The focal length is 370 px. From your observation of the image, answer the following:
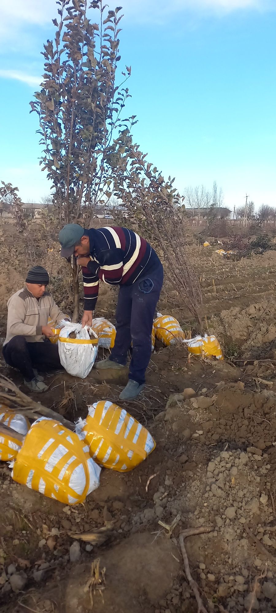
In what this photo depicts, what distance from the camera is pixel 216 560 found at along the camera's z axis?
5.66ft

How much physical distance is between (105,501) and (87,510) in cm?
13

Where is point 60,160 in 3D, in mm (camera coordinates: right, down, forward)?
(-868, -1641, 4125)

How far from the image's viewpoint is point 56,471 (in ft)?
6.53

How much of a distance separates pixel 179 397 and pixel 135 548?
1.34m

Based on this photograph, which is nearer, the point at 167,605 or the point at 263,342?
the point at 167,605

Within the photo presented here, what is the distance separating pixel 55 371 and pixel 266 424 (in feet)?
6.86

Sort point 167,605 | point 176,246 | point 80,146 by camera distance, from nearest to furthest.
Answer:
point 167,605 < point 80,146 < point 176,246

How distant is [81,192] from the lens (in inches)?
167

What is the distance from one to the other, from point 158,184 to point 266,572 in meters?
4.24

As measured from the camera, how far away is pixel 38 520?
2031 mm

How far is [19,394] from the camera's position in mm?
2420

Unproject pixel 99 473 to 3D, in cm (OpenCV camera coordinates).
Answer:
(-23, 99, 219)

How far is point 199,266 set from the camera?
12.5m

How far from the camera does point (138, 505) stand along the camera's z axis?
2.17 m

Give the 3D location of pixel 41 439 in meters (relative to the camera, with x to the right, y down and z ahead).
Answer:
(-0.54, 0.74, 2.06)

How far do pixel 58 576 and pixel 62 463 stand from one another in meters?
0.50

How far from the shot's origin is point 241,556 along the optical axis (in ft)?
5.66

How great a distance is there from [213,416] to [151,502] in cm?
82

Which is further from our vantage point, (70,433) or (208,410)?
(208,410)

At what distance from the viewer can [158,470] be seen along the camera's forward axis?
232 cm

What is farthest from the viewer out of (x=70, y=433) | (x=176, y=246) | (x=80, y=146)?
(x=176, y=246)

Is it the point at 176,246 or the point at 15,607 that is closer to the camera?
the point at 15,607
